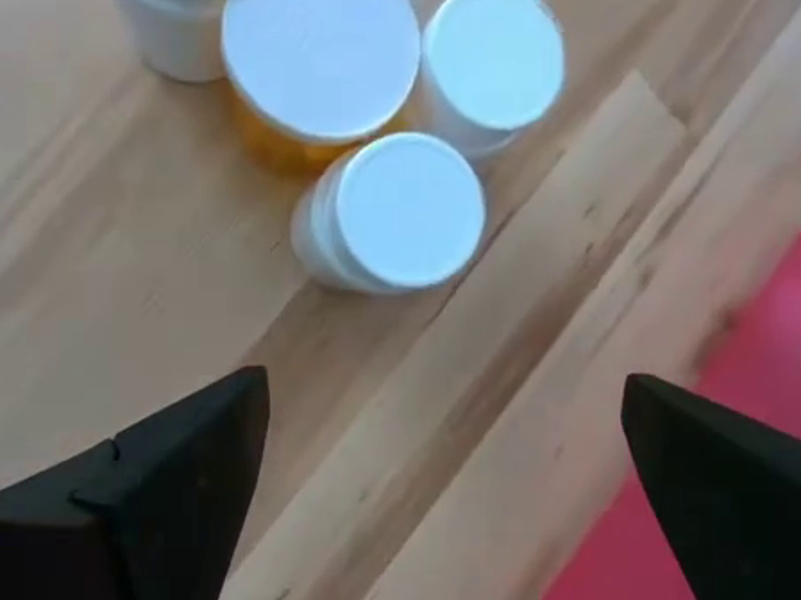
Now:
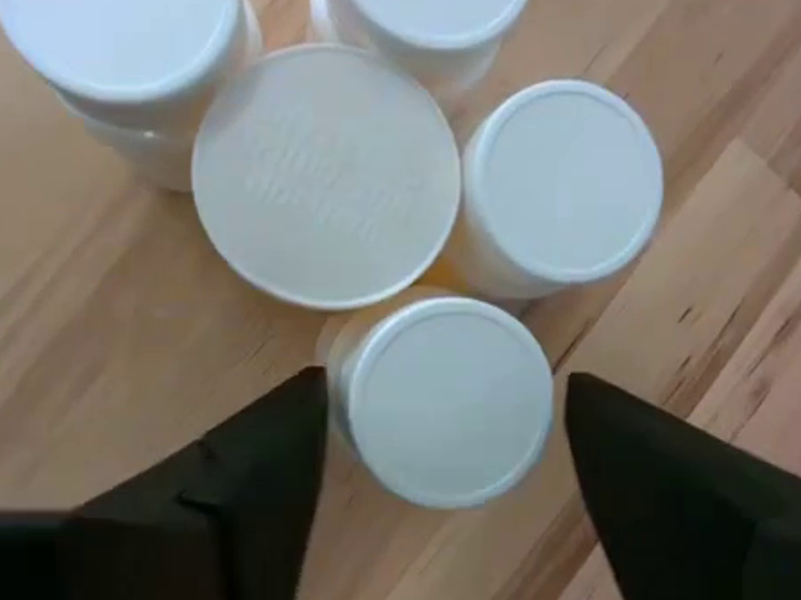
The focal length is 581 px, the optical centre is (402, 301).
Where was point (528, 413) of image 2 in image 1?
[466, 220]
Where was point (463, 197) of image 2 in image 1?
[422, 61]
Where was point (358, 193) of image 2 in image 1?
[346, 52]
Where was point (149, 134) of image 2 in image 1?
[182, 2]
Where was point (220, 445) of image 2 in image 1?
on the gripper
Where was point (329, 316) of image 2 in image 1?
[304, 192]
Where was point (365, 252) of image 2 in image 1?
[350, 96]
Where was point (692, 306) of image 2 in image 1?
[596, 202]
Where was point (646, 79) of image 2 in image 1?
[563, 15]
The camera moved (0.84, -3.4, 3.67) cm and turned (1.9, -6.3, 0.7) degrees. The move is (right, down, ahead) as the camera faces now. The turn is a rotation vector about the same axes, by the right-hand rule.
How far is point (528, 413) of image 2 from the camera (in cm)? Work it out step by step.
Match in image 1: (466, 220)
Lens distortion: small
Without the rotation = (466, 220) rotated by (-1.9, 6.3, -0.7) degrees = (530, 237)
Shift in y = 237 − 413 = -176 px
Pixels from centre = 237 − 301 = -64 px
Depth = (focal length × move down − pixels from centre × move ahead) / shift = (581 × (-3.4) − (-64) × 3.67) / (-176) = (-1975.4 − (-234.88)) / (-176) = -1740.52 / (-176) = 9.9 cm
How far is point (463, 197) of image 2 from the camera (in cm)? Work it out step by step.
Match in image 1: (422, 61)
Lens distortion: small
Without the rotation = (422, 61) rotated by (-1.9, 6.3, -0.7) degrees = (483, 80)
Shift in y = 80 − 197 = -117 px
Pixels from centre = 80 − 301 = -221 px
Depth = (focal length × move down − pixels from centre × move ahead) / shift = (581 × (-3.4) − (-221) × 3.67) / (-117) = (-1975.4 − (-811.07)) / (-117) = -1164.33 / (-117) = 10.0 cm
